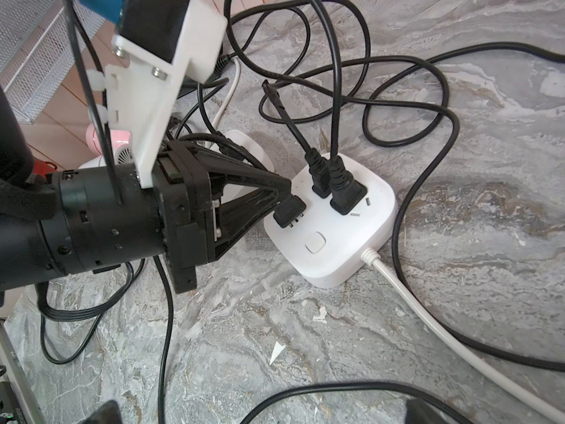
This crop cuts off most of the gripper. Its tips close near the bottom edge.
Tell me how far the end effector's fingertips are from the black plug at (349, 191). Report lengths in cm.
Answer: 16.8
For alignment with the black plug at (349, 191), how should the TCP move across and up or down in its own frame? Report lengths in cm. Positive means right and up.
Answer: (6.2, 2.9)
